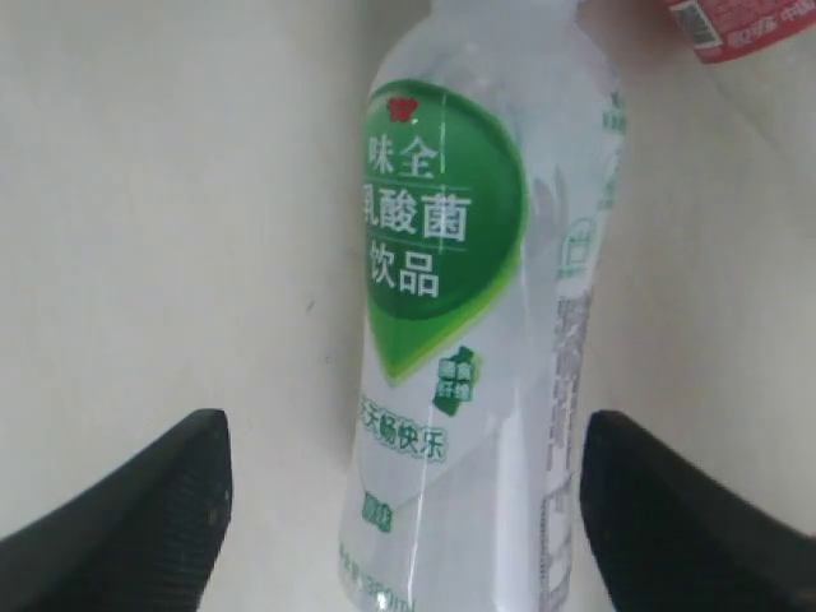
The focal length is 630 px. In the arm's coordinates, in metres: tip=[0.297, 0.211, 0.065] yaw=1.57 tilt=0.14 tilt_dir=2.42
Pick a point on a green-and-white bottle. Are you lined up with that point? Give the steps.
Green-and-white bottle: pixel (472, 307)
Spot straight below the gripper: (391, 392)
Gap right in the image ≈ 0.016 m
Gap up in the image ≈ 0.022 m
Image right, in the arm's axes = (cos(yaw), sin(yaw)) = (cos(1.57), sin(1.57)) = (0.001, 1.000)
Image up, in the arm's axes = (-sin(yaw), cos(yaw)) = (-1.000, 0.001)
Move = gap right * image right + gap up * image up = 0.016 * (0.001, 1.000) + 0.022 * (-1.000, 0.001) = (-0.022, 0.016) m
New position = tip + move = (0.297, 0.211) + (-0.022, 0.016) = (0.275, 0.227) m
Length of the move = sqrt((-0.022)^2 + 0.016^2) = 0.027 m
Lined up (within 0.02 m)? 0.027 >= 0.02, so no
